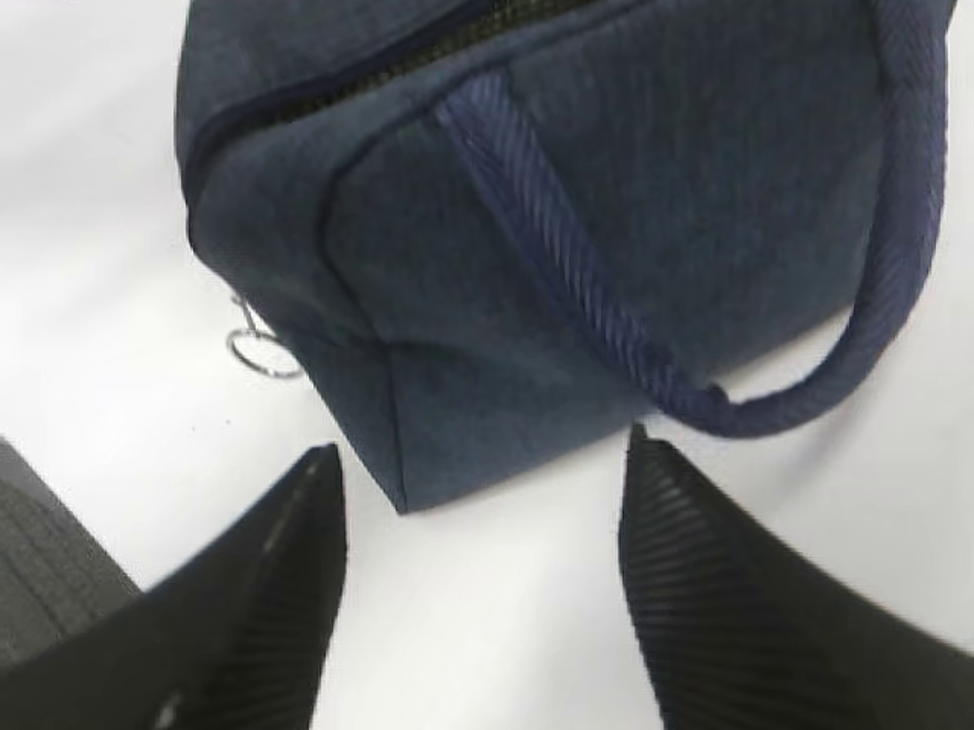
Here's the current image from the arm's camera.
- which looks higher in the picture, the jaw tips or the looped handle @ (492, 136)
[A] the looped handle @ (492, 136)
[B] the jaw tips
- [A]
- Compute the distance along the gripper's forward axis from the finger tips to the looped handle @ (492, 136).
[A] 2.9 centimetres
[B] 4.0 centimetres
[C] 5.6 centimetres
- [C]
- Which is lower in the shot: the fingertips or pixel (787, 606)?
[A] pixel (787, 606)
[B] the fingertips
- [A]
